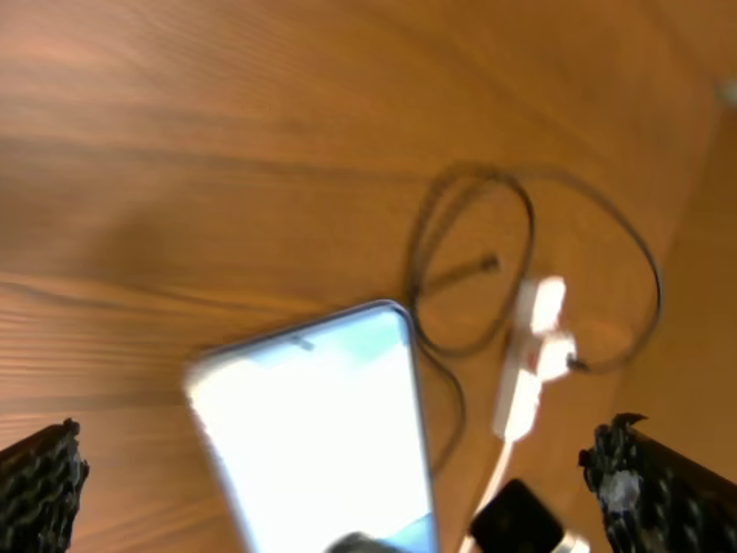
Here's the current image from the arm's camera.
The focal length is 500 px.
1. Does the point at (2, 509) appear deeper in the image than the point at (579, 122)? (yes/no)
no
2. Need to know how much deeper the point at (214, 86) is than the point at (694, 495). Say it as you would aloud.
eight inches
3. From where this photo was taken, how far away is the point at (221, 65)? Say it as you would aloud.
eleven inches
4. Using depth, how far is the point at (694, 495) from the point at (2, 509)? Say it as you would aloud.
four inches
